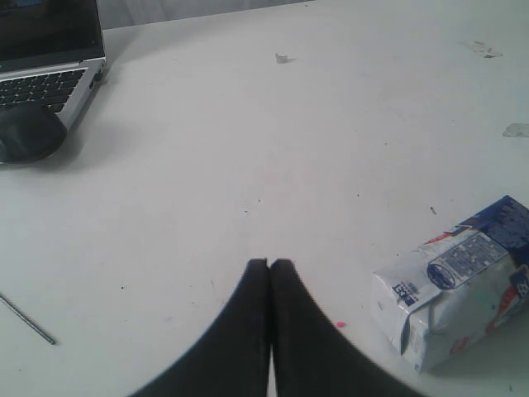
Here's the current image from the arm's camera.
* **tool-frame up/down offset to the thin metal rod at (21, 316):** 11.3 cm down.
* **approach-axis distance from the fingertips to the dark mouse at (31, 130):** 28.5 cm.
* **viewer distance to the thin metal rod at (21, 316):** 28.0 cm.
* **the dark mouse at (31, 130) horizontal side vs hand:** Left.
